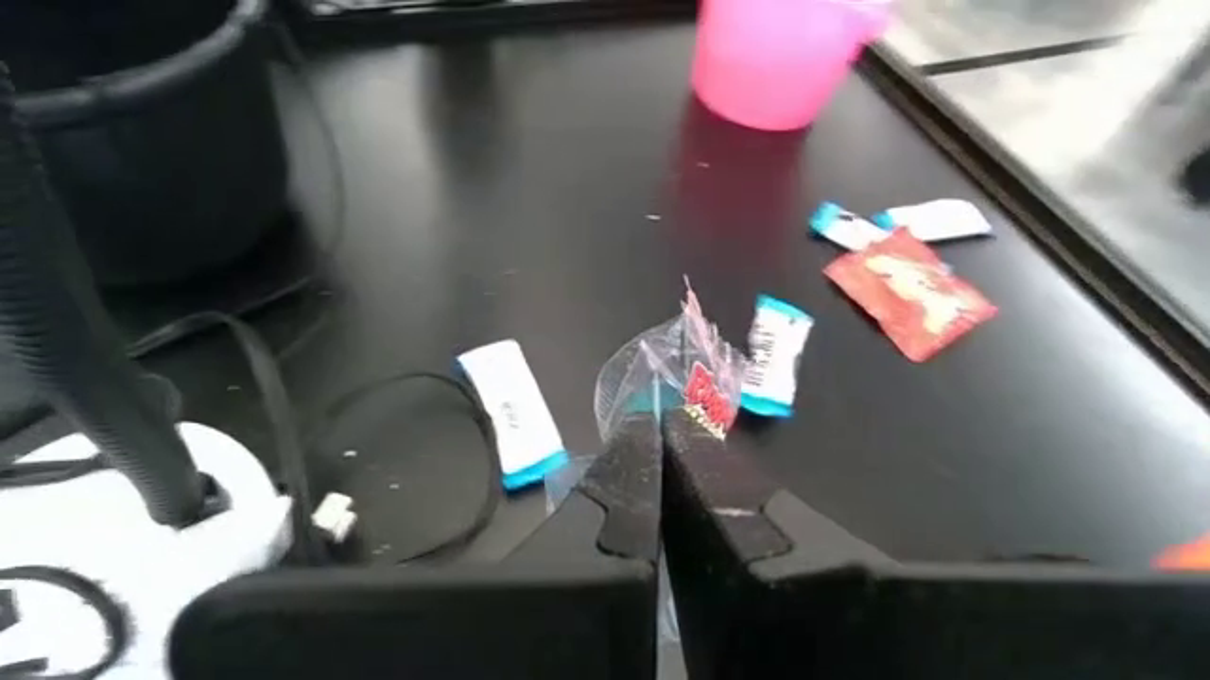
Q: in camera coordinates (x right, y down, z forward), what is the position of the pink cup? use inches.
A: (5.1, -8.4, 17.7)
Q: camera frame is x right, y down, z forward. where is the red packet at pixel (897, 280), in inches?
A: (7.8, -1.5, 16.2)
